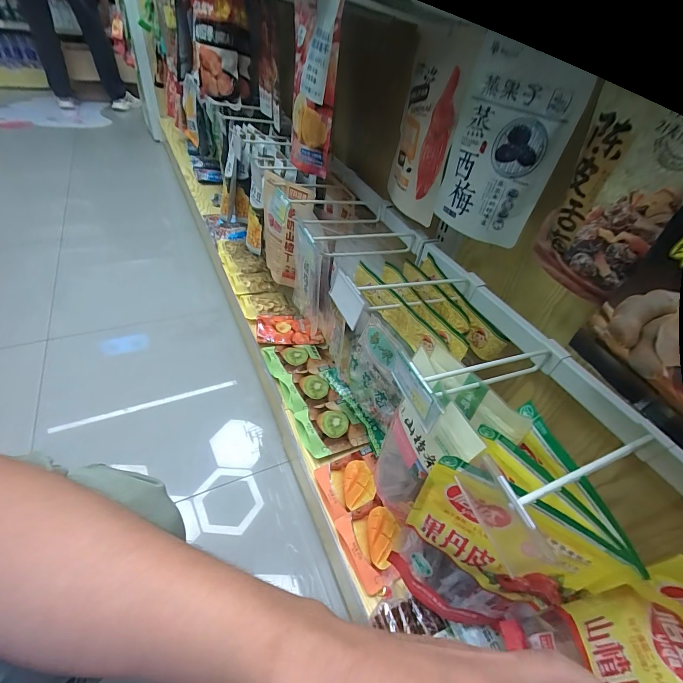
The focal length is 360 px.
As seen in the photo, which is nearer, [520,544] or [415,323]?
[520,544]

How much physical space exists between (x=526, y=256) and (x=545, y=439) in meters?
0.250

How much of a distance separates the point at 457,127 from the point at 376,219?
267 mm

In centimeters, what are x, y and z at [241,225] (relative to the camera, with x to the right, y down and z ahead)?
(-33.7, -39.2, 120.1)

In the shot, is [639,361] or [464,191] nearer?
[639,361]

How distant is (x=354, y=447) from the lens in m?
0.687

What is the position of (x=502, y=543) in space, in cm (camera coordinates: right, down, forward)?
(15.7, 19.8, 34.9)

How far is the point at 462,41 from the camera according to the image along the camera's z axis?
0.450 metres

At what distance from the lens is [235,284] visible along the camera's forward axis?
1010 mm

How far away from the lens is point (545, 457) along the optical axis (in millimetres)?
372

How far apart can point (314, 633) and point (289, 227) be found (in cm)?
73.0

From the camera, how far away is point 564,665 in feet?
0.663

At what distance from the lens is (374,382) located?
1.906 feet

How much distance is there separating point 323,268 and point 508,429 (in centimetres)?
42.4

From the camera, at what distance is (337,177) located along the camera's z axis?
794 mm

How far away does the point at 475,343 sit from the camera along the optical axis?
0.533m

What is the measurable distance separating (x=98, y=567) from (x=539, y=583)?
1.268ft

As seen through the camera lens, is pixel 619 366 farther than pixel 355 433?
No

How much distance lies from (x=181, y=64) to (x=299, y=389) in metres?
1.240

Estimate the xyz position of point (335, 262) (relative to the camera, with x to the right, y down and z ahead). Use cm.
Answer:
(-1.2, -14.3, 64.6)

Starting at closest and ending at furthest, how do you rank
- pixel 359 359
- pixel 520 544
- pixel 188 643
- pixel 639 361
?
pixel 188 643
pixel 639 361
pixel 520 544
pixel 359 359

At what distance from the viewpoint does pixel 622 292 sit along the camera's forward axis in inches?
11.73

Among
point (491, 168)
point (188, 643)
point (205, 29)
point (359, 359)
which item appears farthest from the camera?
point (205, 29)
